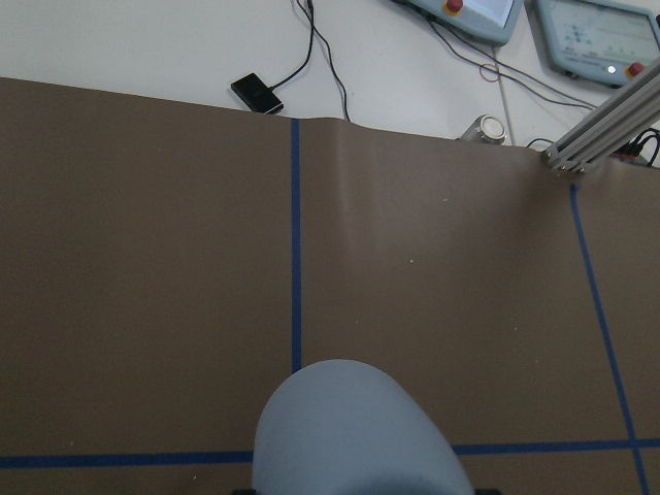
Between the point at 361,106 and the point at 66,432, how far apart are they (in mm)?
555

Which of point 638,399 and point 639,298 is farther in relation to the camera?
point 639,298

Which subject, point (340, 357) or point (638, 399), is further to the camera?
point (638, 399)

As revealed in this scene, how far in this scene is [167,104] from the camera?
1.898 ft

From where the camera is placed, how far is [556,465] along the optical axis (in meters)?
0.541

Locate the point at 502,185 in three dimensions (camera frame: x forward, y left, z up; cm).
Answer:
(67.7, -24.4, 9.1)

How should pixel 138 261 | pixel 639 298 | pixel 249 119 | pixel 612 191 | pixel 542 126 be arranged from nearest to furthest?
pixel 138 261
pixel 249 119
pixel 639 298
pixel 612 191
pixel 542 126

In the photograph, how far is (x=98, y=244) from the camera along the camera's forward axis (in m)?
0.494

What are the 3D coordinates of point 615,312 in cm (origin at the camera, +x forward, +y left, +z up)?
(64.7, -38.6, -8.6)

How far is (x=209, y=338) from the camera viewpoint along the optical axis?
19.27 inches

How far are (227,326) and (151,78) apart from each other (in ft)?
1.256

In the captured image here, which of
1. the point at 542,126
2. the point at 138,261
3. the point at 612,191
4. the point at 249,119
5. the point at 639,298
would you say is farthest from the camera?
the point at 542,126

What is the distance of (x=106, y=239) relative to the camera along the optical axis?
498 mm

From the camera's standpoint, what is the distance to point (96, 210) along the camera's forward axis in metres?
0.506

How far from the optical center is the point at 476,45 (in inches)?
33.35

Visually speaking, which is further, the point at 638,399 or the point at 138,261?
the point at 638,399

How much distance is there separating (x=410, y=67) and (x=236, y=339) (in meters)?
0.555

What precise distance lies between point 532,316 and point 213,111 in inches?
18.70

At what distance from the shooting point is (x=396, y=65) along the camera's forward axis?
795 mm

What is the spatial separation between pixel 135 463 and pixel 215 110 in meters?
0.400

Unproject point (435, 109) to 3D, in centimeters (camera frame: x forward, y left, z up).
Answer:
(75.7, -16.7, 22.1)

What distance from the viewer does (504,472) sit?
1.712 feet

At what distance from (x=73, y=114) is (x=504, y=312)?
1.839 ft
